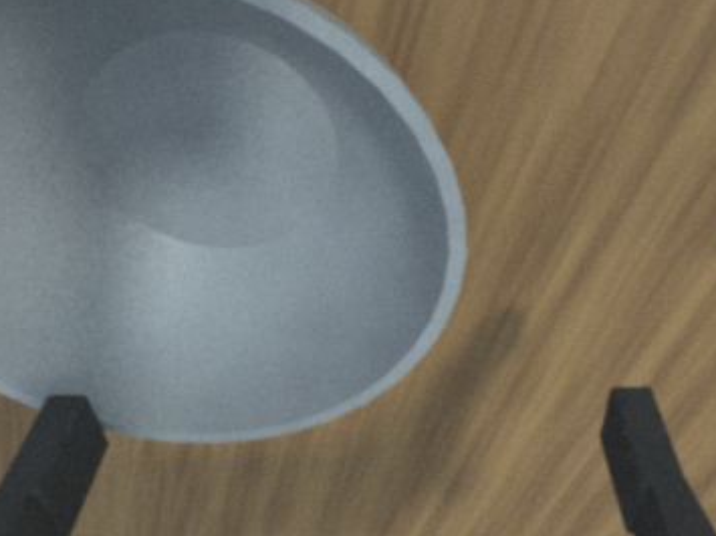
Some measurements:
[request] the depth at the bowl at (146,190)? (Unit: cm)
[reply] 14.9 cm
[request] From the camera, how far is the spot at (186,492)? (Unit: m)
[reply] 0.236 m
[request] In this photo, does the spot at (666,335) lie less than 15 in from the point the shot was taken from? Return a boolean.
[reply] True
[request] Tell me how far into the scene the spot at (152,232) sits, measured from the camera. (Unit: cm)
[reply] 15.6 cm
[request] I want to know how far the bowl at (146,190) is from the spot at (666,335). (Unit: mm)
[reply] 144 mm
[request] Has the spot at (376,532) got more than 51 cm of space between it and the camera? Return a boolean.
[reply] False
